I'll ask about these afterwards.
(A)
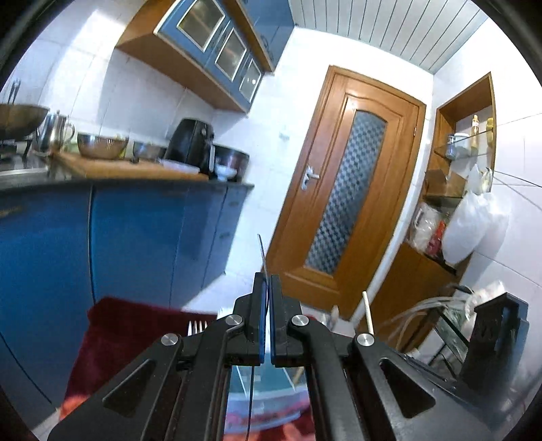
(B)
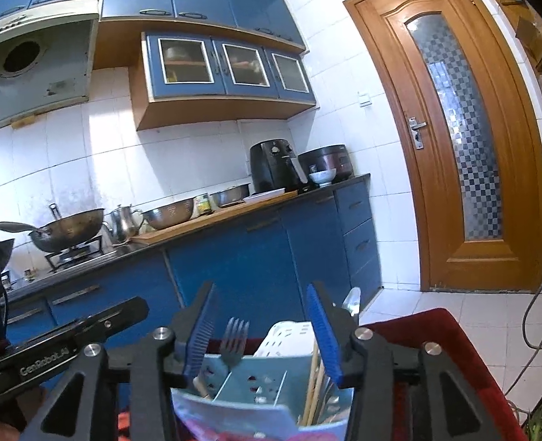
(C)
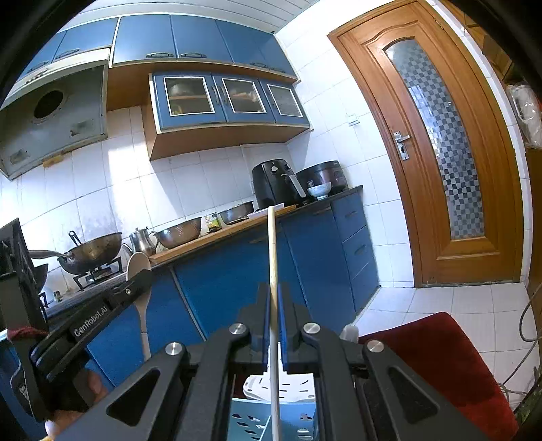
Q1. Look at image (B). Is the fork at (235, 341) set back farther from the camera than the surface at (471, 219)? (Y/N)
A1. N

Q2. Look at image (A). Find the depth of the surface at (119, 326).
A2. approximately 29.1 centimetres

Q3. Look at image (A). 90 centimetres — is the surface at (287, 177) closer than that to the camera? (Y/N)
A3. N

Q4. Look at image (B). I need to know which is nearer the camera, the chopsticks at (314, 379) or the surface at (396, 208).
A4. the chopsticks at (314, 379)

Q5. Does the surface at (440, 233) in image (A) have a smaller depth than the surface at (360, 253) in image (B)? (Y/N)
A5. Y

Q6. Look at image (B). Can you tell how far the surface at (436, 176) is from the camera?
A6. approximately 112.3 centimetres

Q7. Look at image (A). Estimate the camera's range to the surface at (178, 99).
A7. approximately 109.2 centimetres

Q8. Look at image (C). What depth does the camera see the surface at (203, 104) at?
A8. approximately 88.5 centimetres

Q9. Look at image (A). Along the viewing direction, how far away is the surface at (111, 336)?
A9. approximately 25.9 centimetres

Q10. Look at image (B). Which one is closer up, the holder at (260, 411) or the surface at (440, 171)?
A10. the holder at (260, 411)

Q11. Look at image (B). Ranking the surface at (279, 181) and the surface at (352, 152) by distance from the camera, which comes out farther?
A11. the surface at (352, 152)

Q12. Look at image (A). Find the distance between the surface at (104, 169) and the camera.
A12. approximately 38.9 centimetres

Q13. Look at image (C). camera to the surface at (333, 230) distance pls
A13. approximately 109.8 centimetres

